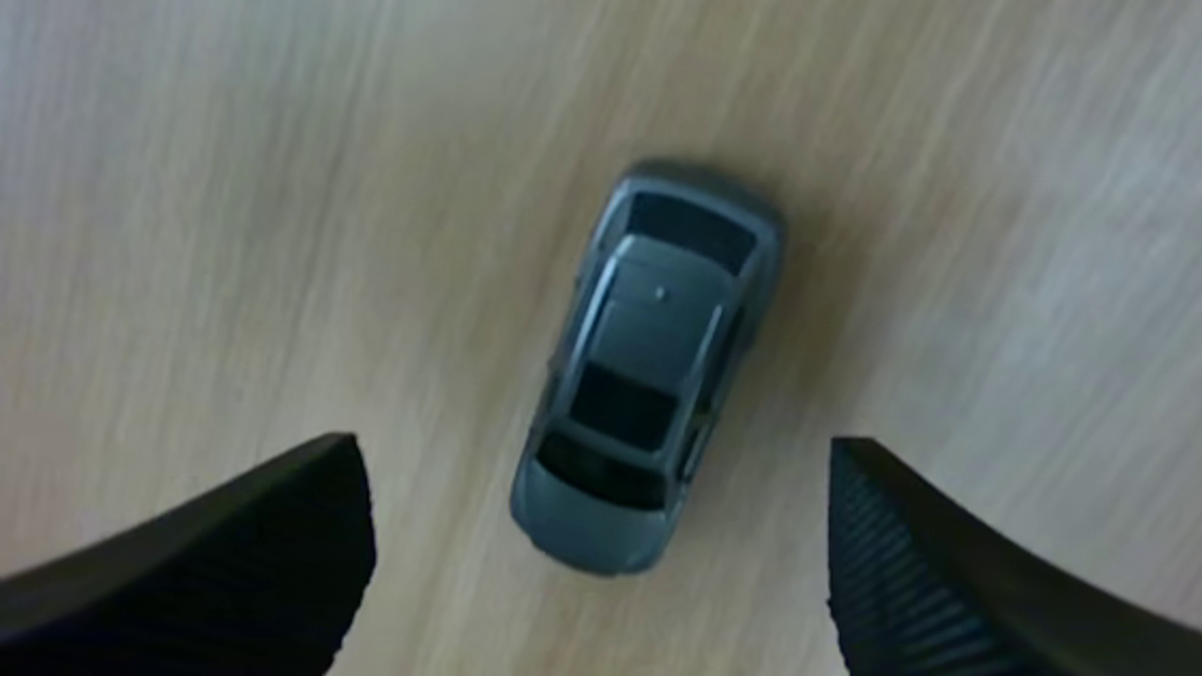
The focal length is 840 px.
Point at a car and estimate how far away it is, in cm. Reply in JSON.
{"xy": [679, 269], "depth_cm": 11.2}
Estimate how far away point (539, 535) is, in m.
0.133
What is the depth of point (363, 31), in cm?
12.4
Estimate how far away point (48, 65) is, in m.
0.130
